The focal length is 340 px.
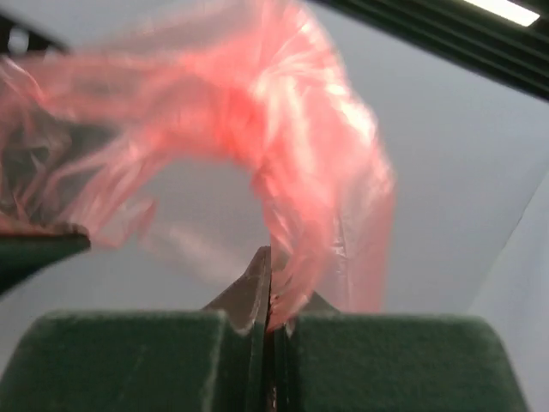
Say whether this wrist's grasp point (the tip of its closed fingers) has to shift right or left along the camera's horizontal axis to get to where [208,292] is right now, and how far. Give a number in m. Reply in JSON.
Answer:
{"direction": "left", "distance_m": 0.126}

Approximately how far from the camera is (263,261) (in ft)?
0.40

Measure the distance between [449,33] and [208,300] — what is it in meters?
0.60

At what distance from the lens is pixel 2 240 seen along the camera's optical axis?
0.15 m

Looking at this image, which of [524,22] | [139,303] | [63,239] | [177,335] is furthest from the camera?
[139,303]

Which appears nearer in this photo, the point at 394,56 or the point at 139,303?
the point at 394,56

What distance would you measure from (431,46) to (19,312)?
2.954 ft

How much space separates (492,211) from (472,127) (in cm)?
13.5

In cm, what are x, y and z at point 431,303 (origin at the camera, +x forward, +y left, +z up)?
(54.5, -25.4, -15.2)

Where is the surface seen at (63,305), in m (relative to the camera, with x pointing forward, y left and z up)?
(0.669, 0.423, -0.193)

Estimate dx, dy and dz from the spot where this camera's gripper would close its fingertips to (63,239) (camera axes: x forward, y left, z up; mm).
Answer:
(17, 104, 5)

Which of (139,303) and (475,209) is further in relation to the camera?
(139,303)

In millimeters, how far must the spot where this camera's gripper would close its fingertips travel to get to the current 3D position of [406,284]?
459

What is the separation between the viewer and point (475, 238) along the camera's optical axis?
0.53 m

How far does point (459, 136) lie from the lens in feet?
1.68

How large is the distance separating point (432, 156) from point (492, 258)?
0.623 feet

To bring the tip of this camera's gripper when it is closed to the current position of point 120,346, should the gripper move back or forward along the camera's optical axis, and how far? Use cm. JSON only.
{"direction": "back", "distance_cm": 11.7}

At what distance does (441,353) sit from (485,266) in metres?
0.60

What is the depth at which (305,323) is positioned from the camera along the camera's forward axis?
0.115 feet

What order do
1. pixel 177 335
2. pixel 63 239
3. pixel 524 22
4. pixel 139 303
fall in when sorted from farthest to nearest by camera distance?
1. pixel 139 303
2. pixel 524 22
3. pixel 63 239
4. pixel 177 335

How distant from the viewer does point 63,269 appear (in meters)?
0.66

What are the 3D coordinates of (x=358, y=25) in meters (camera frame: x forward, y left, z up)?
(0.506, -0.126, 0.279)

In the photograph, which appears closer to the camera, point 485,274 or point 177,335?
point 177,335

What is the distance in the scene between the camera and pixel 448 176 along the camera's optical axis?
519 mm

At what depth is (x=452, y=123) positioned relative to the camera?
0.51 meters

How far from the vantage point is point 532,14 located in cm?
48.1
